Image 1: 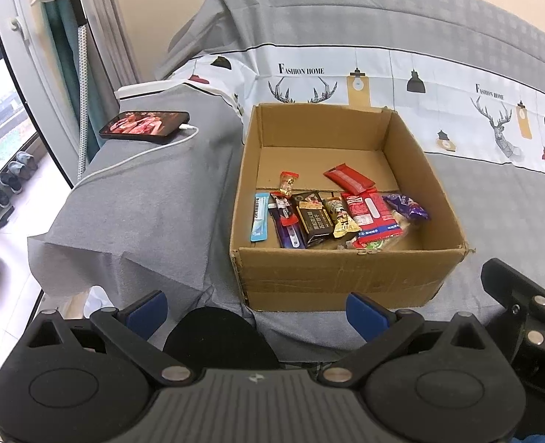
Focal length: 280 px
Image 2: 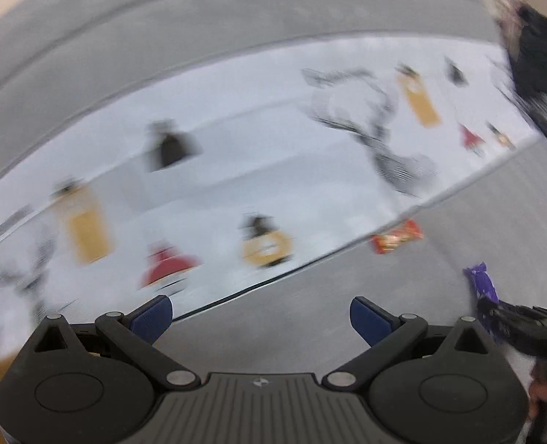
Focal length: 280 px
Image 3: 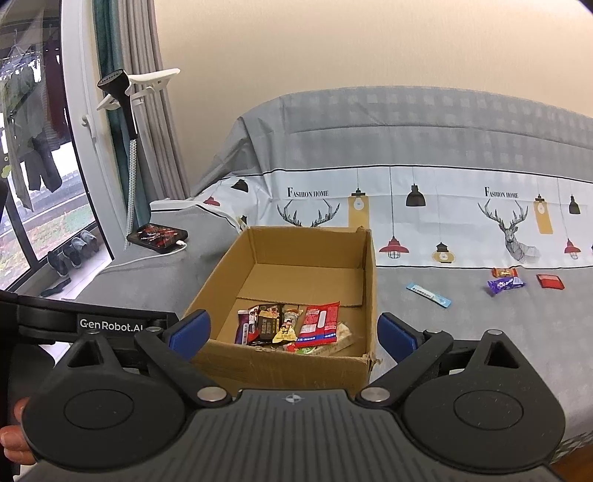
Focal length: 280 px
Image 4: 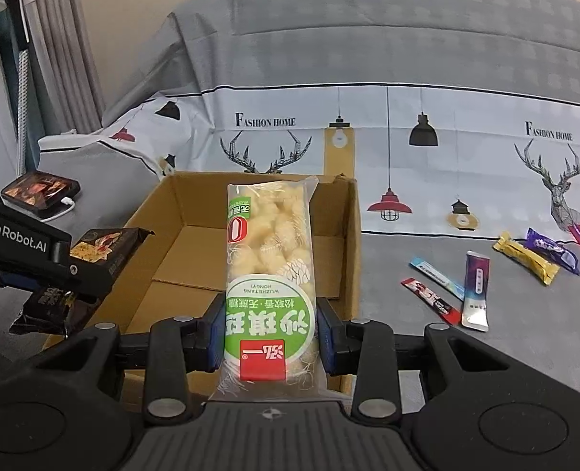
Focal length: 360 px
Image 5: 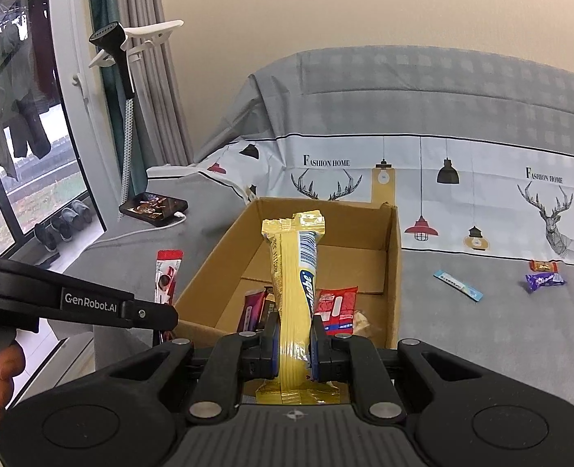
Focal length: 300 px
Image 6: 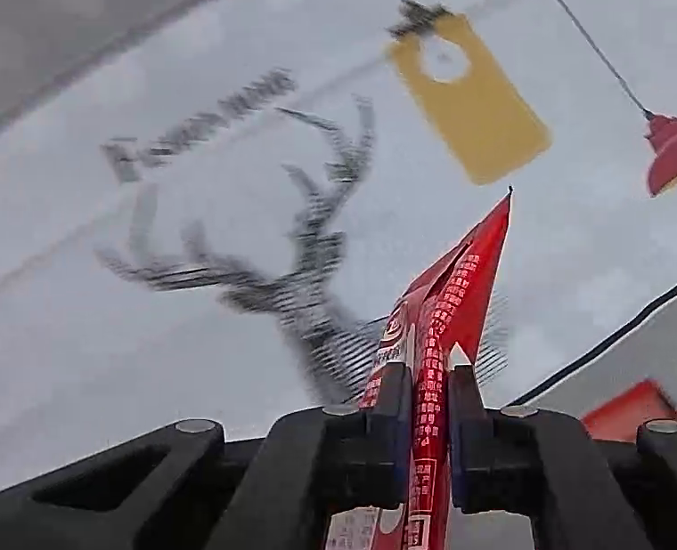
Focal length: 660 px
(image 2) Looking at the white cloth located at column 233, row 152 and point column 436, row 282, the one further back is the white cloth located at column 233, row 152.
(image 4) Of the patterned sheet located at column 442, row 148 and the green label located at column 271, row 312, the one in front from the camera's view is the green label.
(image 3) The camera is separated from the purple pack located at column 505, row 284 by 48.7 centimetres.
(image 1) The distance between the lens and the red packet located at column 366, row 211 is 39.8 centimetres.
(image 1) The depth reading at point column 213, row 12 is 58.1 centimetres.
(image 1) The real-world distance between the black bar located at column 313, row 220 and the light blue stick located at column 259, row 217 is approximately 8.4 centimetres.
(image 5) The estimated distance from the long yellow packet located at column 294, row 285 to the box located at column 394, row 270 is 31.4 centimetres.
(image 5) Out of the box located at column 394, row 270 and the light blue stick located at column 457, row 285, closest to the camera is the box.
